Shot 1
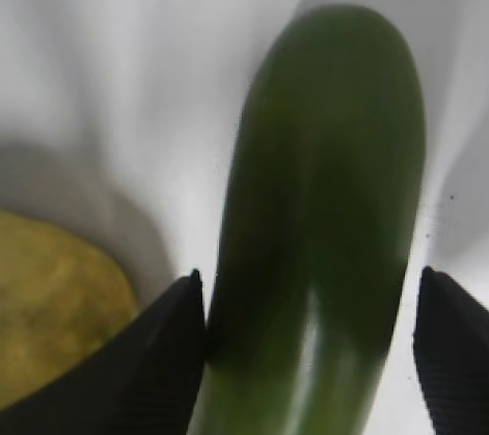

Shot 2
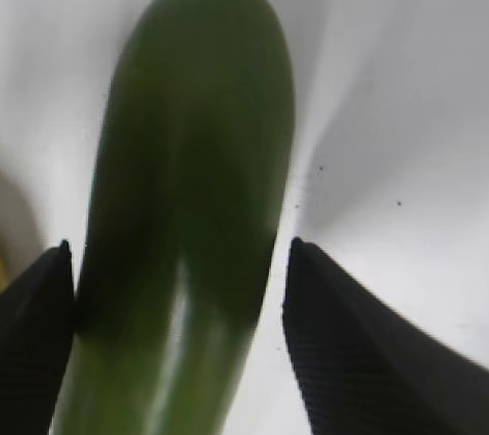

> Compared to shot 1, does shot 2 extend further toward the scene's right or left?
right
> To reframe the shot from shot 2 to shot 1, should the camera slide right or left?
left
